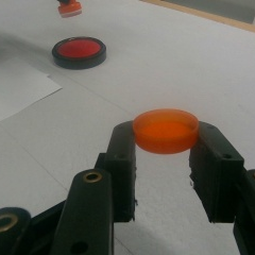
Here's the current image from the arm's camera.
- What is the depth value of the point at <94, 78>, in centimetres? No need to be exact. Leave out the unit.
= 27
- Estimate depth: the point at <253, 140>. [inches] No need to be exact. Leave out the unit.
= 8
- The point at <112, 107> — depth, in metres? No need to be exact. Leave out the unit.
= 0.23
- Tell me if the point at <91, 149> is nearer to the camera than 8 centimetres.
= no
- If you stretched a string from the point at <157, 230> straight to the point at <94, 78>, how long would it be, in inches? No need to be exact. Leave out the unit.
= 7
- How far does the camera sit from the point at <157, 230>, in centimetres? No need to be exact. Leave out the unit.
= 14
